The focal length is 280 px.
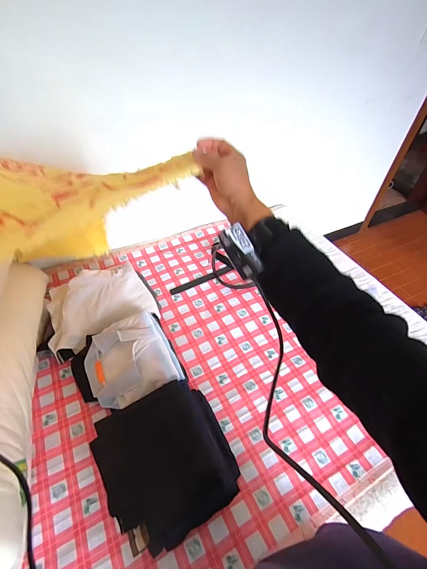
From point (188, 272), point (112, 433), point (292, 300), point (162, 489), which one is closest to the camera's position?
point (292, 300)

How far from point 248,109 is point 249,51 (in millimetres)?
345

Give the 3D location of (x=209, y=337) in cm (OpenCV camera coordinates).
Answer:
(-1.5, 19.7, 102.8)

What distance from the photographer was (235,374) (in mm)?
935

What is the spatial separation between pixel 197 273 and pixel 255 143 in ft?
5.125

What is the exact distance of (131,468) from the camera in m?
0.615

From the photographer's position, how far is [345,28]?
158.7cm

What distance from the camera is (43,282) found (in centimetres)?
103.0

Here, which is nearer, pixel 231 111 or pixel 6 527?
pixel 6 527

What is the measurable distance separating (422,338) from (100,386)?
1132mm

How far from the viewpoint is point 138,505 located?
1.900 ft

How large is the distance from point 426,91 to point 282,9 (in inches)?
38.48

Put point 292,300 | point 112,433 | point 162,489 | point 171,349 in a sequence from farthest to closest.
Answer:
1. point 171,349
2. point 112,433
3. point 162,489
4. point 292,300

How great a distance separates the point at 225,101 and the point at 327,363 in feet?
7.580

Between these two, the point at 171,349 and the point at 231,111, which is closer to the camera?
the point at 171,349

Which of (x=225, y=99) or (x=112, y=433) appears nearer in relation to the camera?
(x=112, y=433)

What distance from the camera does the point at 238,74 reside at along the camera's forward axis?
1975 mm

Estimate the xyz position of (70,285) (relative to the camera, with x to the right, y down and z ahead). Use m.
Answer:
(-0.523, 0.002, 1.004)

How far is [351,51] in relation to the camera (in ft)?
5.417

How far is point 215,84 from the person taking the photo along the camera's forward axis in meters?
2.000

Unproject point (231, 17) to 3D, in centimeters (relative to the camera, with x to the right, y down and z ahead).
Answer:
(11.4, -170.5, 175.7)

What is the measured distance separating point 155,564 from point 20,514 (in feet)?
1.092

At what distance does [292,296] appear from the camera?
33.8cm
